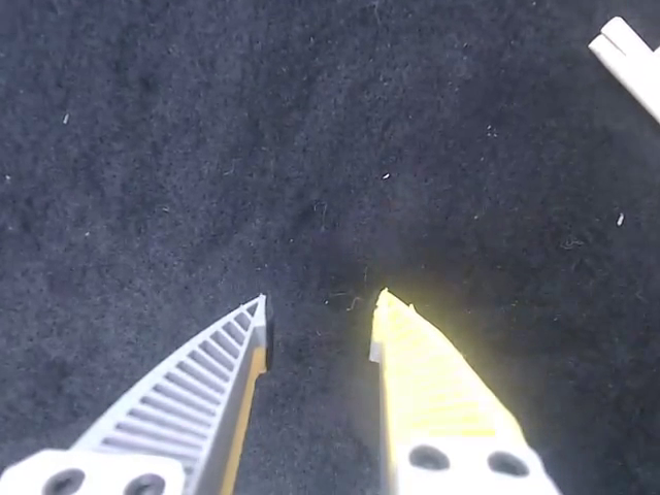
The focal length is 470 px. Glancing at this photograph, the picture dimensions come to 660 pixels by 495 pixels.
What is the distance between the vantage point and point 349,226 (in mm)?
150

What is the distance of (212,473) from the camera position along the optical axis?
0.077 metres

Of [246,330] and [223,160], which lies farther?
[223,160]

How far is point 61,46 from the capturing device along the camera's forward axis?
14.4cm

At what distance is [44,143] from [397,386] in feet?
0.423

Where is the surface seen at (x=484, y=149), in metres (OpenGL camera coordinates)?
(0.052, 0.029, -0.147)

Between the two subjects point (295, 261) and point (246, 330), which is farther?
point (295, 261)

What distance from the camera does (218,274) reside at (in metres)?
0.152

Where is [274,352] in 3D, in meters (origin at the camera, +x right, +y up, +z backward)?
(-0.014, -0.037, -0.154)

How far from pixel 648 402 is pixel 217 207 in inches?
6.16

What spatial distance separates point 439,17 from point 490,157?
0.045 m

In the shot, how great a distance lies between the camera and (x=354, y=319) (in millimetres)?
153

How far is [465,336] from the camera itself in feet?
0.504

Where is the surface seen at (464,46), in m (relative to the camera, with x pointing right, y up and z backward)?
(0.045, 0.059, -0.143)

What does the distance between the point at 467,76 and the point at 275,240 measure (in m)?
0.078

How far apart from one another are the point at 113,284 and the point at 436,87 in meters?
0.119

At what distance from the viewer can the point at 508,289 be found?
15.2 centimetres

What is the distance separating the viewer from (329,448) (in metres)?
0.158

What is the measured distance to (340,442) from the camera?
15.8cm

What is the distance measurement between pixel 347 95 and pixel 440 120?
3.0 cm
